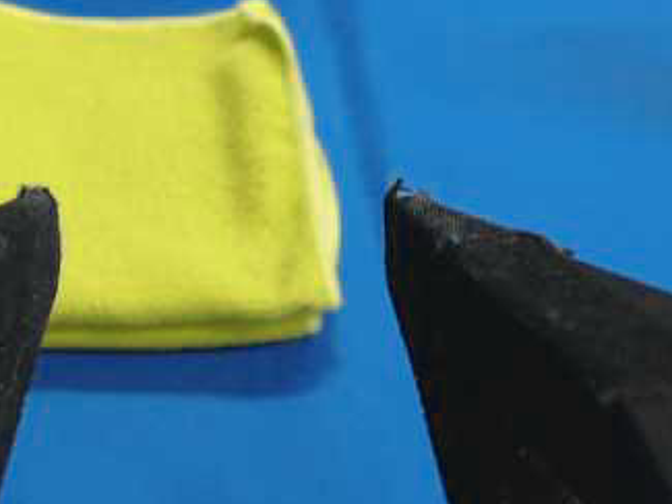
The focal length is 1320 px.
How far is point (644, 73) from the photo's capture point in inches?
21.34

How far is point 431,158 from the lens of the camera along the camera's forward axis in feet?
1.611

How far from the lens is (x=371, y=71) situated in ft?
1.712

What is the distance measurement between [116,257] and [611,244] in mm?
174

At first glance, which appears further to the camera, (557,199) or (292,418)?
(557,199)

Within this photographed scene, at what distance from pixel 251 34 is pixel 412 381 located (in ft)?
0.499

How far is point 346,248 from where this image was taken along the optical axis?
0.454 m

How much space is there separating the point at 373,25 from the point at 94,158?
0.149 metres

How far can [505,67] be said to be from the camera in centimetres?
53.4

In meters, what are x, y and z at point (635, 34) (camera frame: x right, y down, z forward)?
(0.125, -0.091, 0.560)

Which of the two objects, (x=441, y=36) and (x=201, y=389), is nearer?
(x=201, y=389)

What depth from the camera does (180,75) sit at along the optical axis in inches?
19.09

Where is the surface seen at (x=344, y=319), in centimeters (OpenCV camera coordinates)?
(0.3, 2.2, 43.3)

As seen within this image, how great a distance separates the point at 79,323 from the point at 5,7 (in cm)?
15.7

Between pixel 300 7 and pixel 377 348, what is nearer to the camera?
pixel 377 348

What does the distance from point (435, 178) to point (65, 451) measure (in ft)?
0.571

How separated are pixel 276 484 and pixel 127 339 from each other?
2.59 inches

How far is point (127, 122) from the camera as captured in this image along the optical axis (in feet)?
1.524

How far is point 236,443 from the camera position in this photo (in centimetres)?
39.6

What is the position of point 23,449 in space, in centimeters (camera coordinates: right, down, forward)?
(-9.2, 5.8, 38.4)

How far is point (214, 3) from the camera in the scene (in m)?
0.542
